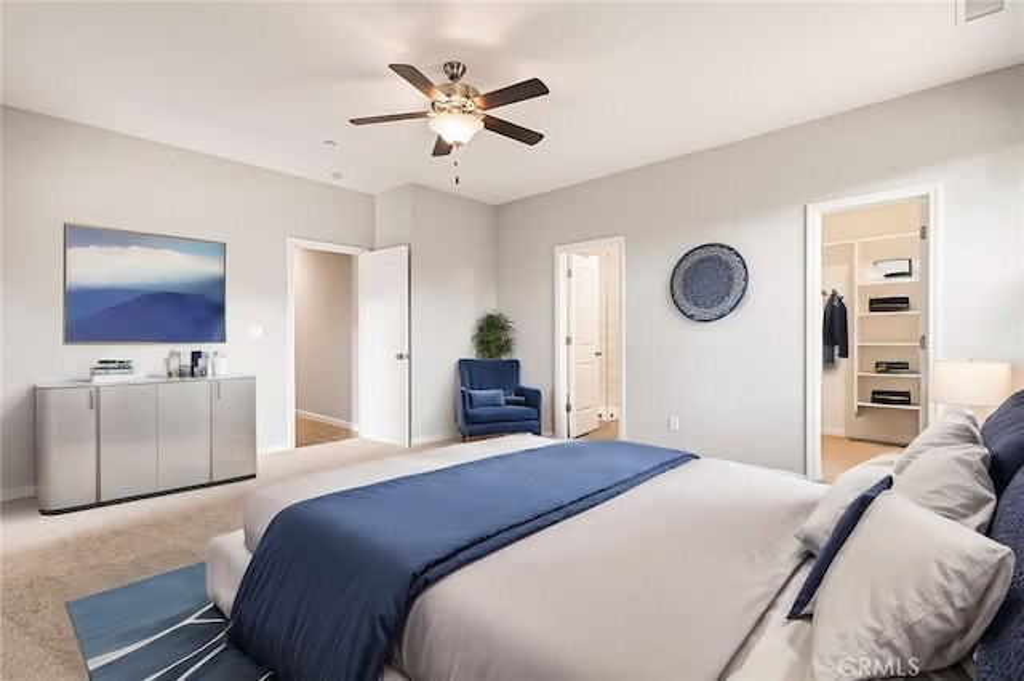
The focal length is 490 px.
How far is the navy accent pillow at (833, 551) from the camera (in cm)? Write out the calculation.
Edges: (886, 475), (793, 619)
True span ≈ 42.2 cm
Span in pixels = √((886 - 793)² + (619 - 475)²) = 171 px
Depth = focal length × true span / span in pixels = 490 × 42.2 / 171 = 120.9 cm
